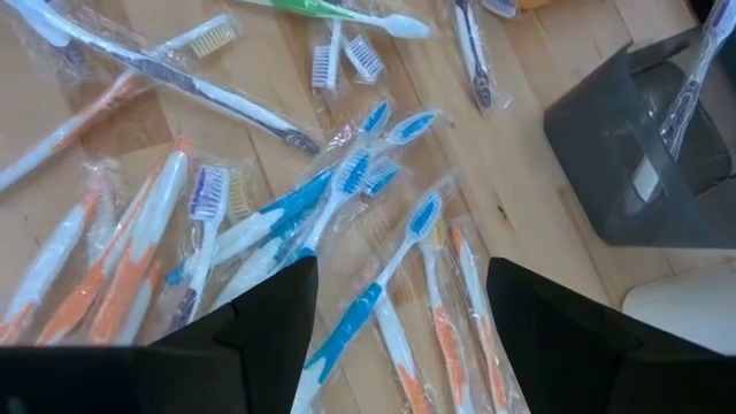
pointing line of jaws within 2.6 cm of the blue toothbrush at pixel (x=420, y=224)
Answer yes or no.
no
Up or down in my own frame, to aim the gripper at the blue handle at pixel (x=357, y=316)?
For pointing at the blue handle at pixel (x=357, y=316), the required vertical shift in the tool frame is down.
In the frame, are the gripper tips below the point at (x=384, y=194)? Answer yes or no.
Yes.
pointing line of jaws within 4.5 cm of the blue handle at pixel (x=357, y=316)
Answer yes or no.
no
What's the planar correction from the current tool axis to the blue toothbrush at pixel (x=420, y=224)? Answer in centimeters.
The gripper should go 2.0 cm right and 3.2 cm down.
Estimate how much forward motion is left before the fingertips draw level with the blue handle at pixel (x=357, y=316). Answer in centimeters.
8.0 cm or so.
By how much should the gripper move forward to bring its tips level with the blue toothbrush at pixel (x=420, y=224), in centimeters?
11.1 cm from the fingertips.
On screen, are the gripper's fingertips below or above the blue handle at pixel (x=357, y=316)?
The gripper's fingertips appear above the blue handle at pixel (x=357, y=316) in the image.
